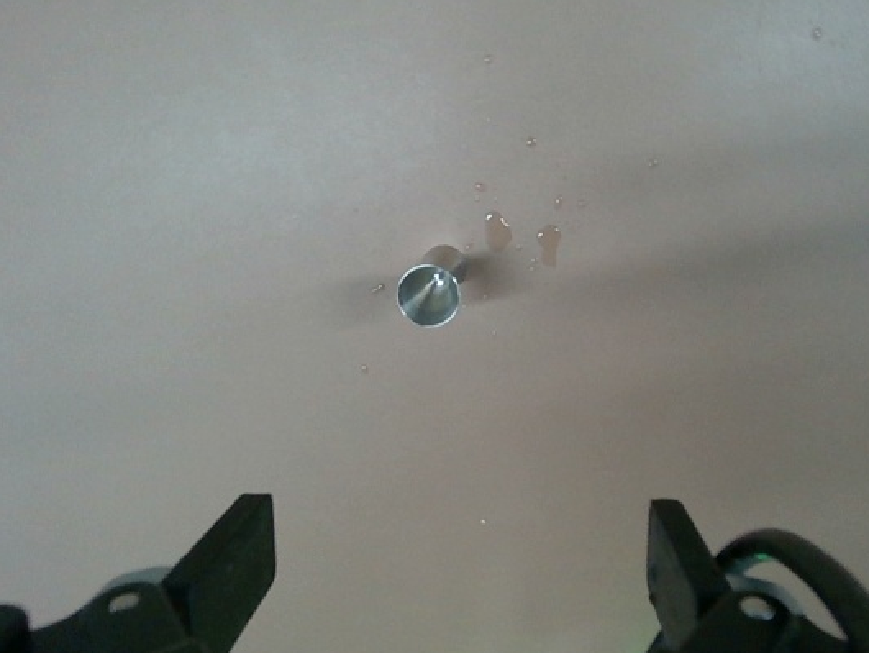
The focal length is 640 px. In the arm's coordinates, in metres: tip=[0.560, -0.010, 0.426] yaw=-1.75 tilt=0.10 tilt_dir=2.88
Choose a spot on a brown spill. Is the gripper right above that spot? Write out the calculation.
Brown spill: at (499, 233)
Where the gripper would land: (494, 270)
Offset right in the picture ≈ 0.005 m
Offset up in the picture ≈ 0.034 m
Picture right, in the arm's axes = (cos(yaw), sin(yaw)) = (cos(-1.75), sin(-1.75)) = (-0.178, -0.984)
Picture up, in the arm's axes = (-sin(yaw), cos(yaw)) = (0.984, -0.178)
Move = offset right * picture right + offset up * picture up = 0.005 * (-0.178, -0.984) + 0.034 * (0.984, -0.178) = (0.033, -0.011) m
Target = tip + move = (0.560, -0.010) + (0.033, -0.011) = (0.593, -0.021) m
Length of the move = sqrt(0.033^2 + (-0.011)^2) = 0.035 m
Lined up (within 0.02 m)? 0.035 >= 0.02, so no
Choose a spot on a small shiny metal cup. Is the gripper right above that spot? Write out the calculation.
Small shiny metal cup: at (428, 287)
Where the gripper would land: (494, 270)
Offset right in the picture ≈ -0.049 m
Offset up in the picture ≈ 0.003 m
Picture right, in the arm's axes = (cos(yaw), sin(yaw)) = (cos(-1.75), sin(-1.75)) = (-0.178, -0.984)
Picture up, in the arm's axes = (-sin(yaw), cos(yaw)) = (0.984, -0.178)
Move = offset right * picture right + offset up * picture up = -0.049 * (-0.178, -0.984) + 0.003 * (0.984, -0.178) = (0.012, 0.048) m
Target = tip + move = (0.560, -0.010) + (0.012, 0.048) = (0.572, 0.038) m
Length of the move = sqrt(0.012^2 + 0.048^2) = 0.049 m
Lined up (within 0.02 m)? 0.049 >= 0.02, so no
